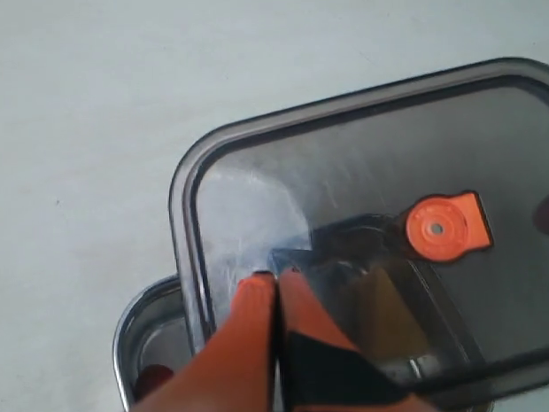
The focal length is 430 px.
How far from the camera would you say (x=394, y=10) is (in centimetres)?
55.4

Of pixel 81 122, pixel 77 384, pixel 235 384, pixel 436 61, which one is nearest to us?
pixel 235 384

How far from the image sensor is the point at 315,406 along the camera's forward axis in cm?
6.2

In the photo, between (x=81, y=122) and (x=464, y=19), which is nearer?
(x=81, y=122)

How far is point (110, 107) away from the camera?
1.171ft

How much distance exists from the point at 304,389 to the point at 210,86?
36.7cm

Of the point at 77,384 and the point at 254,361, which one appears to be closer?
the point at 254,361

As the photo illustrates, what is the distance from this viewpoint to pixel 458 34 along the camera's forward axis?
0.575m

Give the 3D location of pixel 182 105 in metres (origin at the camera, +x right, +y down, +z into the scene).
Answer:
(-0.081, -0.088, 0.381)

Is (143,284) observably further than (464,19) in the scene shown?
No

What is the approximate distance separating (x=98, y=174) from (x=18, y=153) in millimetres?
56

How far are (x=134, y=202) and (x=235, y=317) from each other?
0.256 meters

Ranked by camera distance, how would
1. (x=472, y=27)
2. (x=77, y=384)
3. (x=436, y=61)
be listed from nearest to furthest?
(x=77, y=384)
(x=436, y=61)
(x=472, y=27)

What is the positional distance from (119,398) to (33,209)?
0.454 ft

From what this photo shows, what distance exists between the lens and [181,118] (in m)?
0.374

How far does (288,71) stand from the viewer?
17.43 inches

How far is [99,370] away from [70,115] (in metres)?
0.193

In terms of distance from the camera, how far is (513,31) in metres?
0.624

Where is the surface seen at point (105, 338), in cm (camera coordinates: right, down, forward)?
(-10.6, 8.4, 28.1)

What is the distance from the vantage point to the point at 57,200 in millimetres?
310

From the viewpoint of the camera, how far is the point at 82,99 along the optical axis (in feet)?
1.156

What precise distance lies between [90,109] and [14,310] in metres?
0.163

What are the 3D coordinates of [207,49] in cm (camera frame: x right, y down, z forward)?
(-6.5, -15.3, 42.1)
